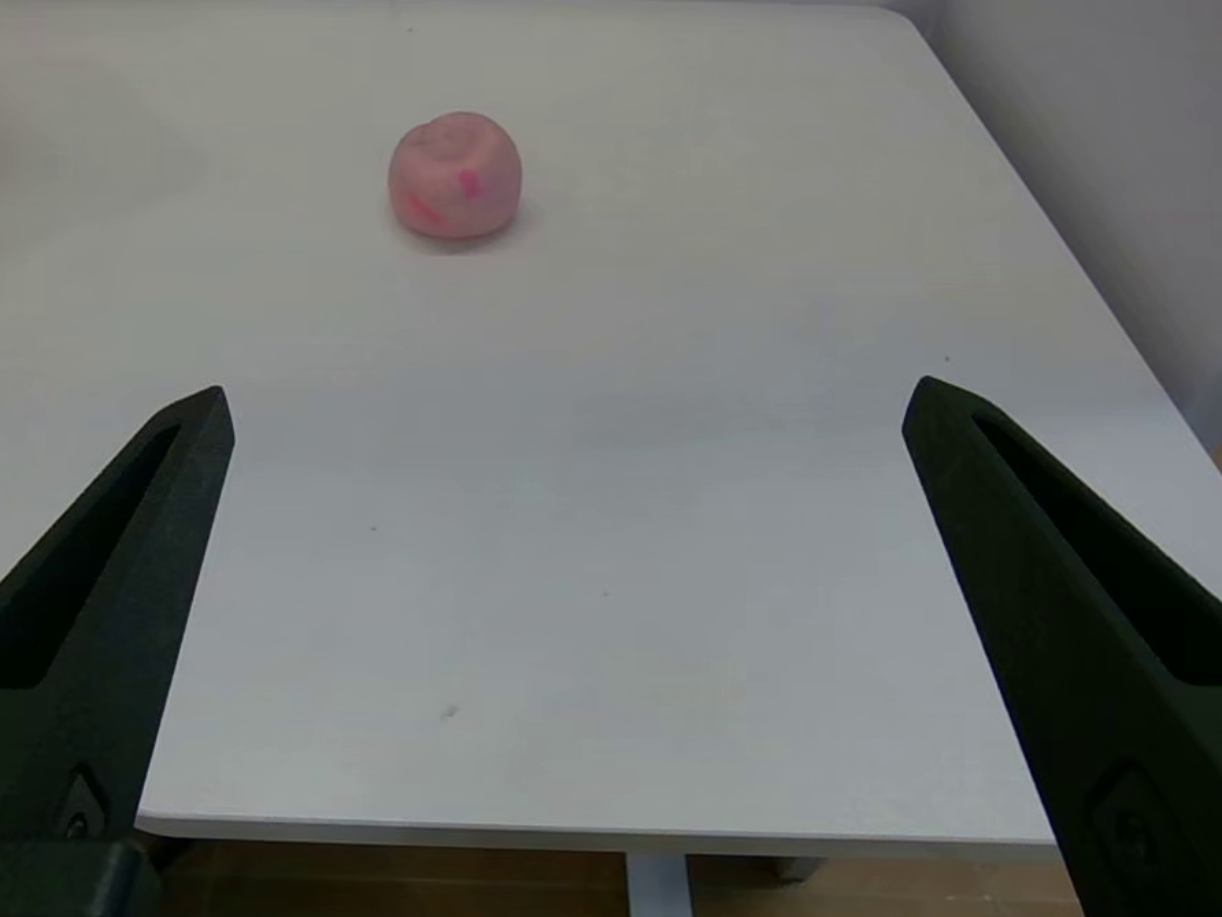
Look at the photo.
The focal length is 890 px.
Is the pink fruit's width under 4 centimeters? Write 1 for yes and 0 for no.
=> 0
